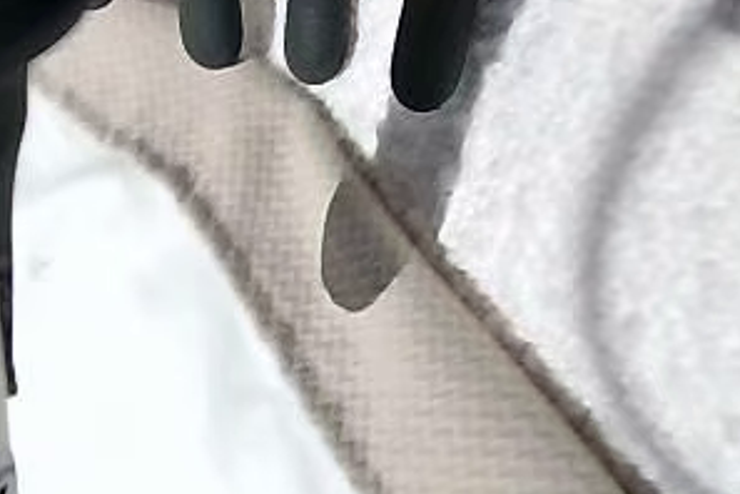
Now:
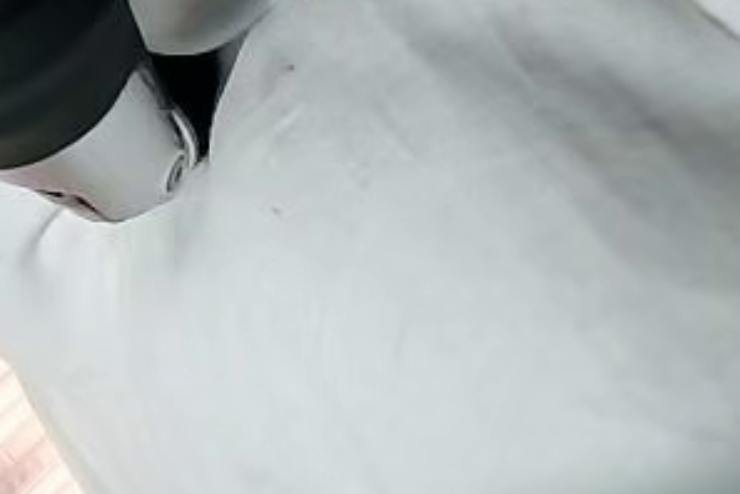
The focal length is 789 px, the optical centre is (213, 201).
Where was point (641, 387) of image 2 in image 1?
out of view
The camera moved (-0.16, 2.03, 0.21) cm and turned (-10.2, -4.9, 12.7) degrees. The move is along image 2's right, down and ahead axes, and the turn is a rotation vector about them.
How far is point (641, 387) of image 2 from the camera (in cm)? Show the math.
In image 1: out of view, so can't triangulate
Estimated depth: about 7.8 cm
